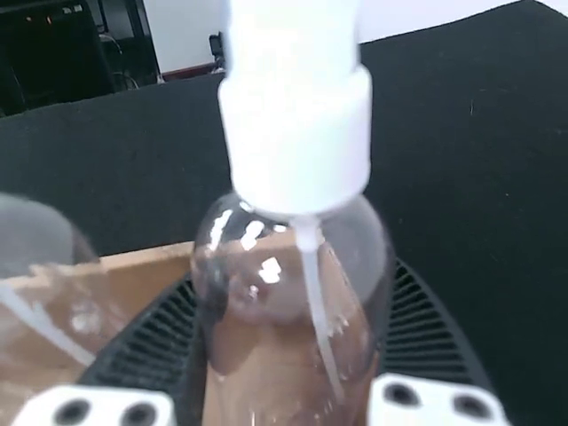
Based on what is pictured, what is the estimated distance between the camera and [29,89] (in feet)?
3.658

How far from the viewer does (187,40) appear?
4.021 feet

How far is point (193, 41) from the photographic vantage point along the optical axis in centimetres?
122.8

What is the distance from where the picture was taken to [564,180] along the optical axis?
21.9 cm

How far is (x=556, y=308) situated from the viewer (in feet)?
0.561
